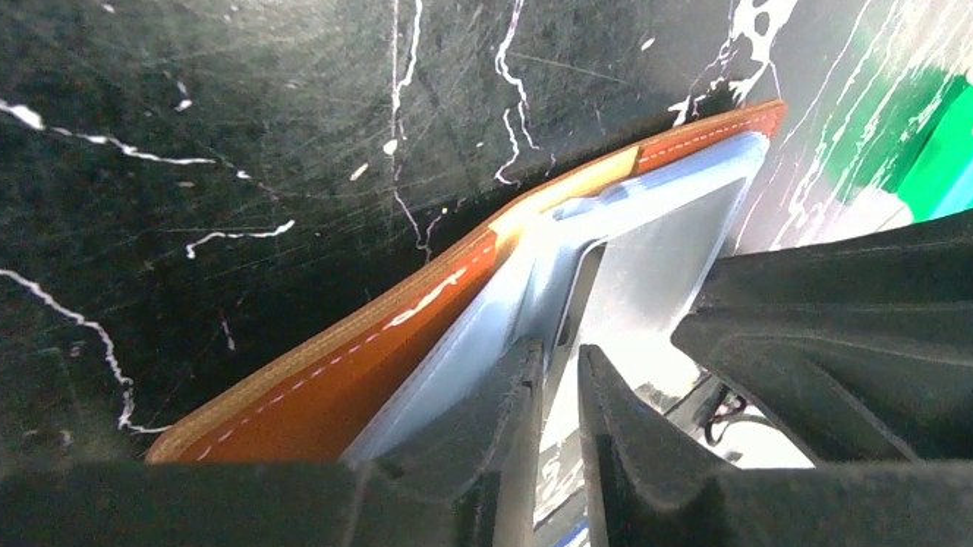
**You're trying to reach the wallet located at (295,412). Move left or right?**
left

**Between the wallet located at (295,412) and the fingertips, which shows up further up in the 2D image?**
the fingertips

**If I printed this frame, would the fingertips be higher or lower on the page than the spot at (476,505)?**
higher

